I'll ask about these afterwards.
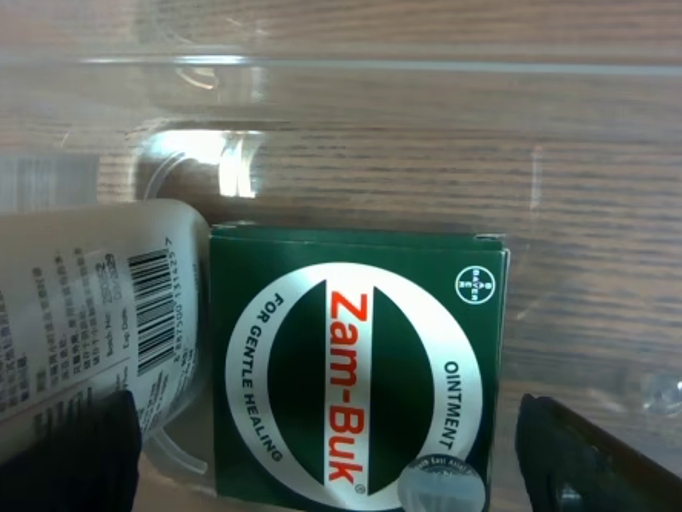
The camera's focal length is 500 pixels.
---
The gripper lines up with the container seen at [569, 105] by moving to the right.
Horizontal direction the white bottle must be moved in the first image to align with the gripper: right.
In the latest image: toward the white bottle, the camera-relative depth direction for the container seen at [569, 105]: closer
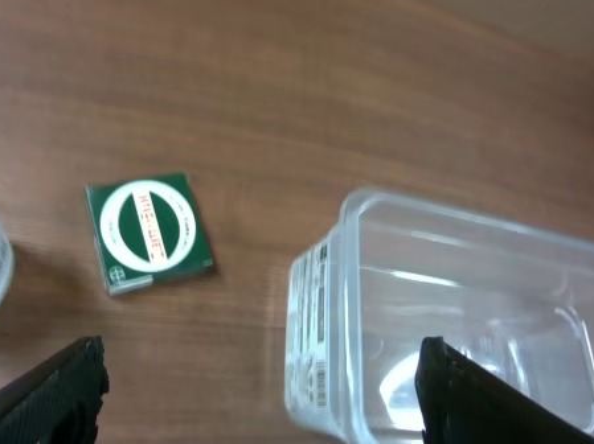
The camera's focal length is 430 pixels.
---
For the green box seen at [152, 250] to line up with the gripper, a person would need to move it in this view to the right.
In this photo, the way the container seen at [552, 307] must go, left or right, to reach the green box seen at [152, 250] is left.
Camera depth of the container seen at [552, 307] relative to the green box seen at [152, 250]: farther.
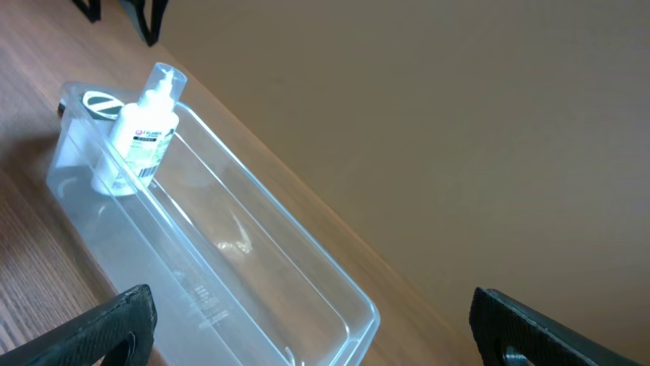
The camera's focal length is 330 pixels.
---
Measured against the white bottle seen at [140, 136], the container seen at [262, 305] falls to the right in the image.
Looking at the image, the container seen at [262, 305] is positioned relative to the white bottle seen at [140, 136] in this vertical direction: down.
